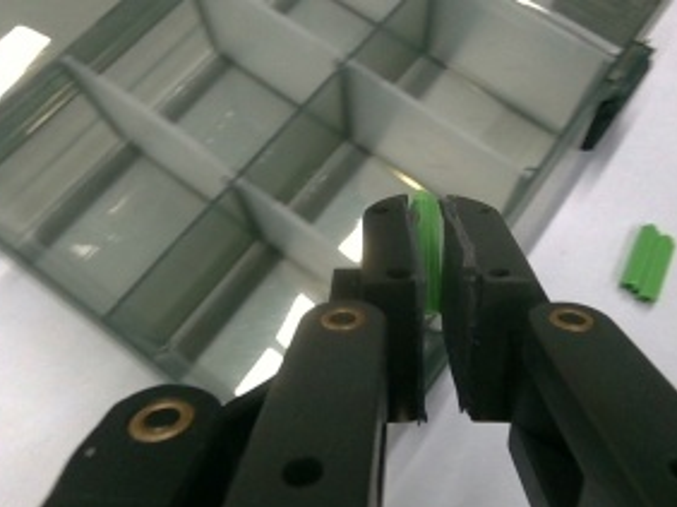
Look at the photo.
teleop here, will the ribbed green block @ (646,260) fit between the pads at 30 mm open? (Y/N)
Y
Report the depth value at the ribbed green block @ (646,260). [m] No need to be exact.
0.18
